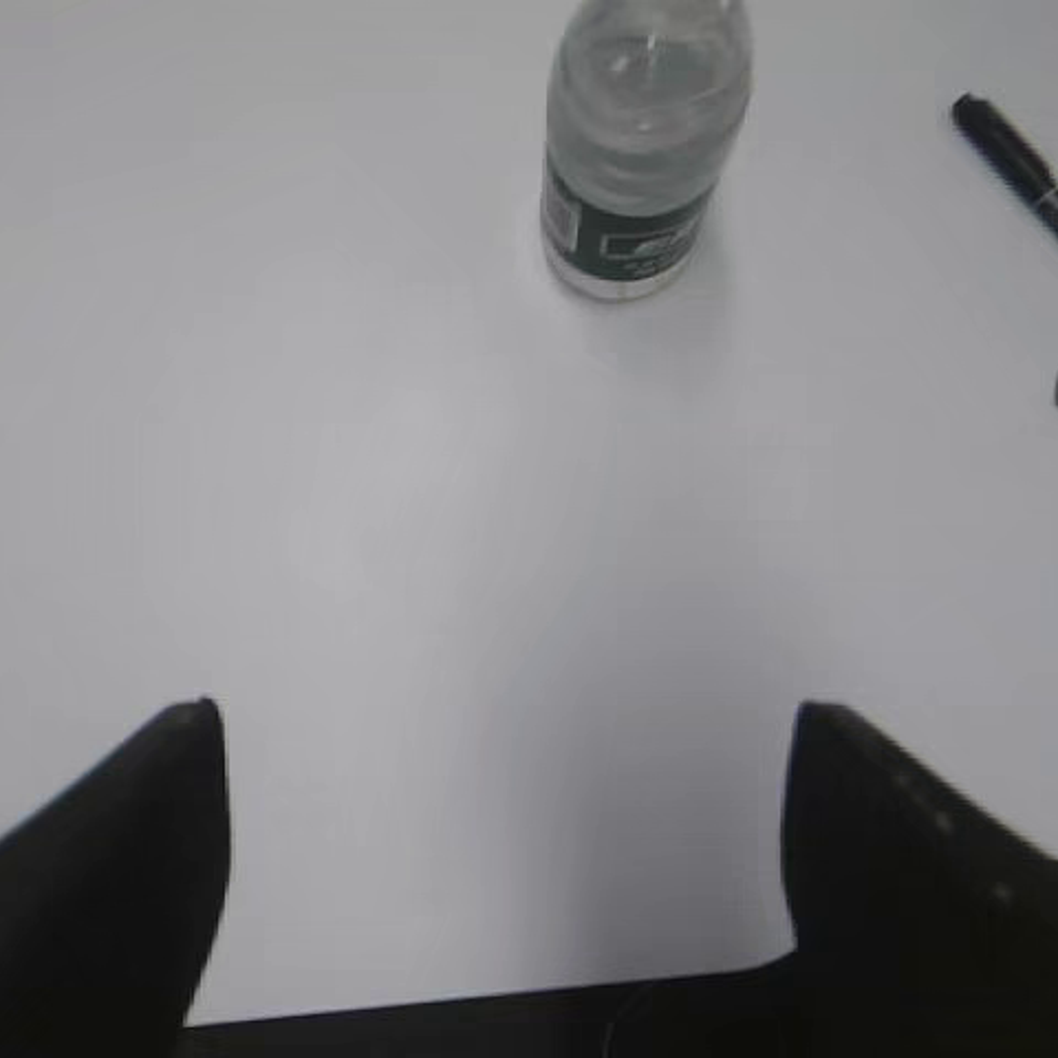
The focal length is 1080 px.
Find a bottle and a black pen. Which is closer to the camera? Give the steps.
Bottle: pixel (649, 82), depth ≈ 28.9 cm
Black pen: pixel (984, 122), depth ≈ 41.2 cm
Comparison: 28.9 < 41.2
Closer to the camera: bottle
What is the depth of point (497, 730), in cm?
38.6
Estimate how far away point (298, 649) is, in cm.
39.4
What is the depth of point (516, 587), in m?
0.395
